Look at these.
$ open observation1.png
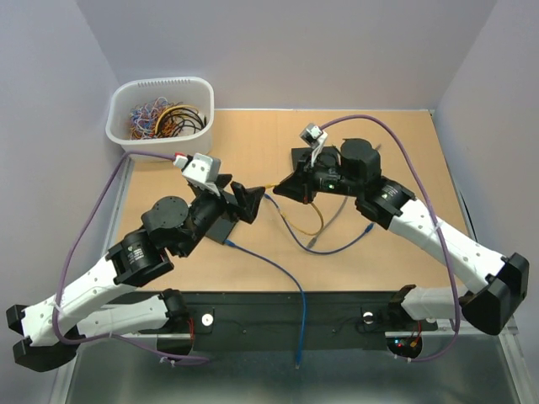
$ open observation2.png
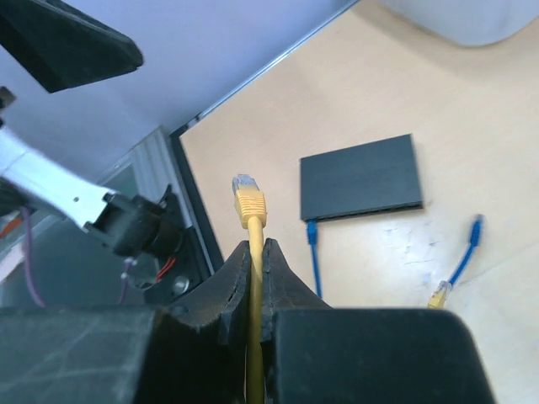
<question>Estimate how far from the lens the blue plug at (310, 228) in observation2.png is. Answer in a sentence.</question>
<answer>The blue plug at (310, 228) in observation2.png appears at a camera distance of 457 mm.</answer>
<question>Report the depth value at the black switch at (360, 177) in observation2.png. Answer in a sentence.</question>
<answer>The camera depth at the black switch at (360, 177) in observation2.png is 444 mm.</answer>
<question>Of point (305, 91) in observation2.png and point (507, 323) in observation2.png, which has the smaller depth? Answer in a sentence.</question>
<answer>Of point (305, 91) in observation2.png and point (507, 323) in observation2.png, nearest the camera position is point (507, 323) in observation2.png.</answer>
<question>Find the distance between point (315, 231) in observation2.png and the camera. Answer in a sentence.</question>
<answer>The camera is separated from point (315, 231) in observation2.png by 456 mm.</answer>
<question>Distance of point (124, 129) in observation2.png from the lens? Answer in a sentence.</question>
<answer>The distance from the camera to point (124, 129) in observation2.png is 703 mm.</answer>
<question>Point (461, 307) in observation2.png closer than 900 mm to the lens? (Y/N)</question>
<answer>Y.</answer>
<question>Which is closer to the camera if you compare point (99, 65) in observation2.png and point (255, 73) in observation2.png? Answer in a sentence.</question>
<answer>Of point (99, 65) in observation2.png and point (255, 73) in observation2.png, the one in front from the camera's view is point (99, 65) in observation2.png.</answer>
